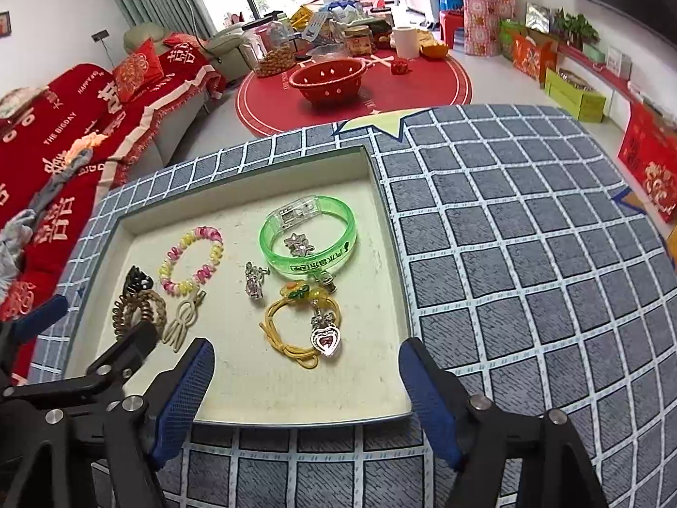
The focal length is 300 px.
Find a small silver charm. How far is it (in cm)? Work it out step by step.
Pixel: (255, 274)
Edges: (249, 296), (258, 266)
Size in pixels = √((258 − 249)² + (296 − 266)²) = 31 px
True size ≈ 2.4 cm
Distance from the camera = focal length × true size / size in pixels = 300 × 2.4 / 31 = 23.2 cm
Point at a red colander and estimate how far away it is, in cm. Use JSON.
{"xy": [333, 82], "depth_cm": 52.6}
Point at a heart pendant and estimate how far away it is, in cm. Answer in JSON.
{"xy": [325, 340], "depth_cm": 18.0}
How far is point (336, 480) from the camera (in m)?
0.137
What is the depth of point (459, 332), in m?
0.164
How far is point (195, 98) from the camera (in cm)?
162.9
